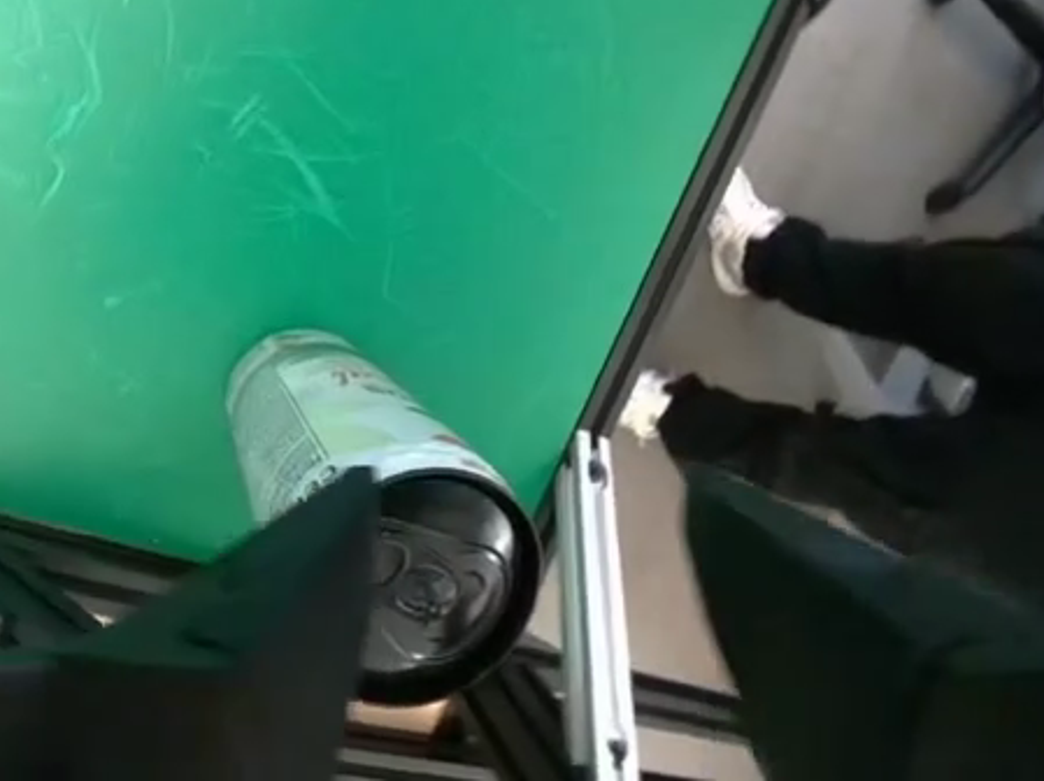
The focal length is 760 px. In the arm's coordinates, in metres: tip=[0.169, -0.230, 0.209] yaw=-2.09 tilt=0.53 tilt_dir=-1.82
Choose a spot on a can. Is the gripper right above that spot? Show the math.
Can: pixel (324, 417)
Where the gripper would land: (230, 328)
Offset right in the picture: about -0.003 m
Offset up in the picture: about -0.006 m
Picture right, in the arm's axes = (cos(yaw), sin(yaw)) = (cos(-2.09), sin(-2.09)) = (-0.496, -0.868)
Picture up, in the arm's axes = (-sin(yaw), cos(yaw)) = (0.868, -0.496)
Move = offset right * picture right + offset up * picture up = -0.003 * (-0.496, -0.868) + (-0.006) * (0.868, -0.496) = (-0.004, 0.006) m
Target = tip + move = (0.169, -0.230) + (-0.004, 0.006) = (0.165, -0.224) m
Distance to move = sqrt((-0.004)^2 + 0.006^2) = 0.007 m
Lined up (within 0.02 m)? 0.007 < 0.02, so yes
